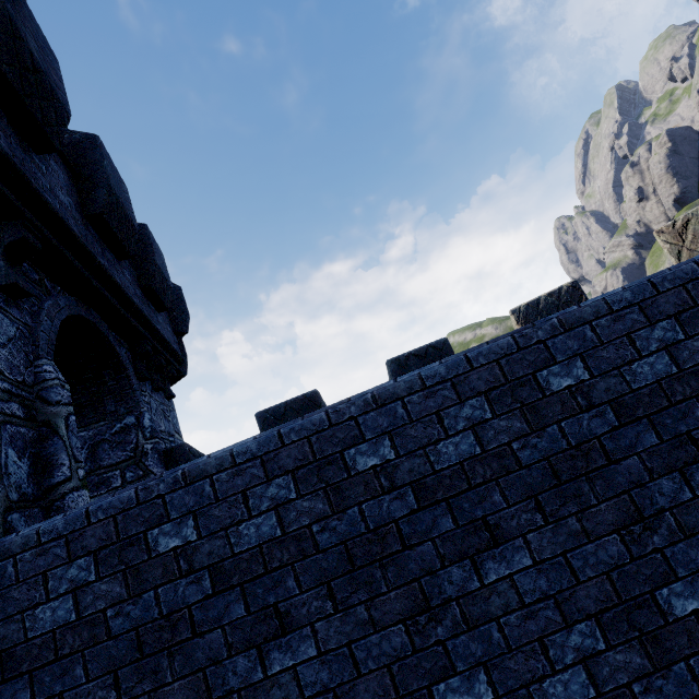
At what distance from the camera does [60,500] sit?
11.6 feet

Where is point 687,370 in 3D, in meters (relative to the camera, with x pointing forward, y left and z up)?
(2.49, -2.41, -0.15)

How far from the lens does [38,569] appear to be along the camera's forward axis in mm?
2492

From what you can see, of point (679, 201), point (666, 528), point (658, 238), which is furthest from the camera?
point (679, 201)

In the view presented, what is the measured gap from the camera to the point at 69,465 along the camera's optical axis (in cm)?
373

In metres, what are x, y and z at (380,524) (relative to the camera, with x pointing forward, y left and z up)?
(2.40, -0.21, -1.20)

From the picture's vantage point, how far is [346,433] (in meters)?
2.56

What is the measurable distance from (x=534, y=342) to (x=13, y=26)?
645 cm

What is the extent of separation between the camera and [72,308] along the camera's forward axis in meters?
5.32

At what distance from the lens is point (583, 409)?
248 cm

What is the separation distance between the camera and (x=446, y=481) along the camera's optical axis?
2.44m

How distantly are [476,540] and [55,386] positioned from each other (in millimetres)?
4620

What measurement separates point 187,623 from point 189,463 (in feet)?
3.36

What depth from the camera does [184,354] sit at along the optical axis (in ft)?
35.9

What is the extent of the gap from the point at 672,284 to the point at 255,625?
3.86 metres

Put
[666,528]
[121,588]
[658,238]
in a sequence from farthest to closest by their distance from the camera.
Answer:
[658,238]
[121,588]
[666,528]

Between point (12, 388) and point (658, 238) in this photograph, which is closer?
point (12, 388)

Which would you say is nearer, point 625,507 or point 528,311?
point 625,507

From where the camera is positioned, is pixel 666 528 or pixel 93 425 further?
pixel 93 425

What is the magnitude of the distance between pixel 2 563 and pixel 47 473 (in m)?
1.28

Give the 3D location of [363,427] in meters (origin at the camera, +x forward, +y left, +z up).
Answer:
(2.56, -0.10, -0.57)

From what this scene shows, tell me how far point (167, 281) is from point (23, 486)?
6.98 m

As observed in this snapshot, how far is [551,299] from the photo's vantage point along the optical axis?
7086 millimetres
